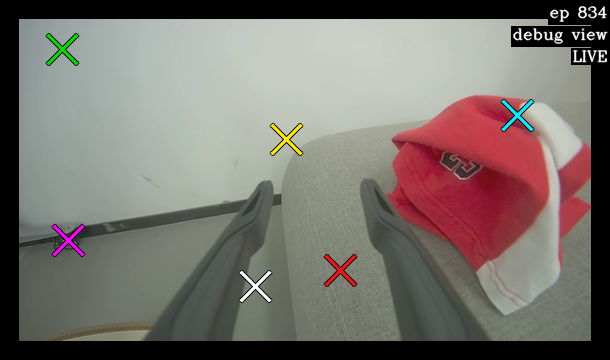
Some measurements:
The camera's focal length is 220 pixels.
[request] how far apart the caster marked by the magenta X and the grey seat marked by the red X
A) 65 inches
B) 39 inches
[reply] B
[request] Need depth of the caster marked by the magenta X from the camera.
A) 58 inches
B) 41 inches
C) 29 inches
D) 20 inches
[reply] C
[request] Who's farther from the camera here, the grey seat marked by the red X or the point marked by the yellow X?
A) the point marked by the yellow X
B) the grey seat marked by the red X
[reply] A
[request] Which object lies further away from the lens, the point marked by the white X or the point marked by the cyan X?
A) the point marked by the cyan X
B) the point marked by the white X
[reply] B
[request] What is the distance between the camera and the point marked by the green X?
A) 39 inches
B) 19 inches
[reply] B
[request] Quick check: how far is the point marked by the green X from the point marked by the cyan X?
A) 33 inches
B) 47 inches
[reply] A
